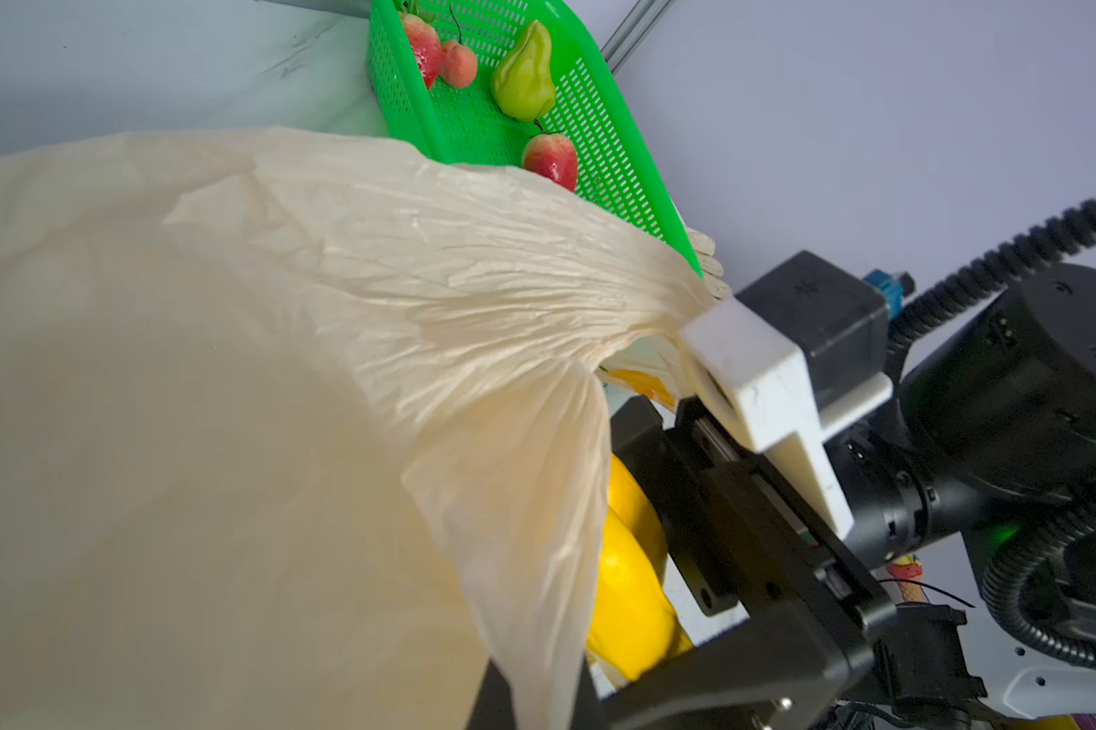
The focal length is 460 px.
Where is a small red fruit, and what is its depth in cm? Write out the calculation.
Pixel: (550, 152)
Edge pixels: (527, 143), (577, 168)
Apparent span = √((577 - 527)² + (168 - 143)²) = 56 px
Actual span ≈ 5.6 cm
Depth = focal length × actual span / apparent span = 460 × 5.6 / 56 = 46.0 cm
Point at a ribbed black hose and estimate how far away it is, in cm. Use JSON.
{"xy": [1077, 521], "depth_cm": 16.2}
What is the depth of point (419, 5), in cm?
41.8
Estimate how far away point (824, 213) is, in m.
0.639
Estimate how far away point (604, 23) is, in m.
0.698
